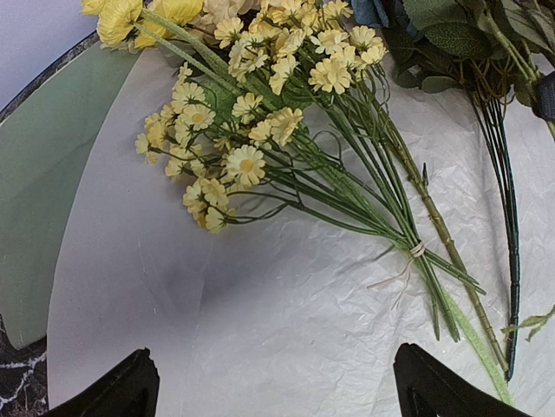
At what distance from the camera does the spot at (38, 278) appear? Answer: 0.20m
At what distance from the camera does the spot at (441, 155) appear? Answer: 0.20m
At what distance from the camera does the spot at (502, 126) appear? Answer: 0.18m
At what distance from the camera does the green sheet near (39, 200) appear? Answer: 0.22m
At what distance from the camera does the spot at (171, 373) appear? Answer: 0.19m
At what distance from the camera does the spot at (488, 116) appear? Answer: 0.18m
